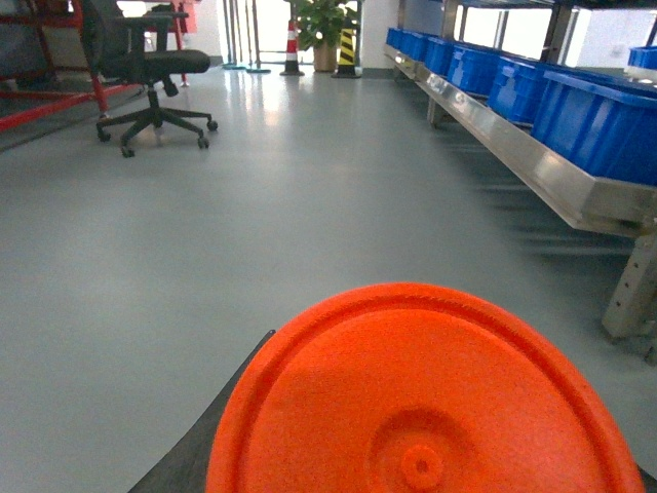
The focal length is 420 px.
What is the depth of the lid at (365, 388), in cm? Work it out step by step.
Physical size ~ 6.3 cm
Edges: (235, 388), (590, 388)
Size in pixels = 590 - 235 = 355 px
Distance = focal length * physical size / size in pixels = 420 * 6.3 / 355 = 7.5 cm
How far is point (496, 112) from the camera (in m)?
1.383
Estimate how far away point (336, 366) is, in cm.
7.7
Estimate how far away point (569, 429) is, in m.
0.070
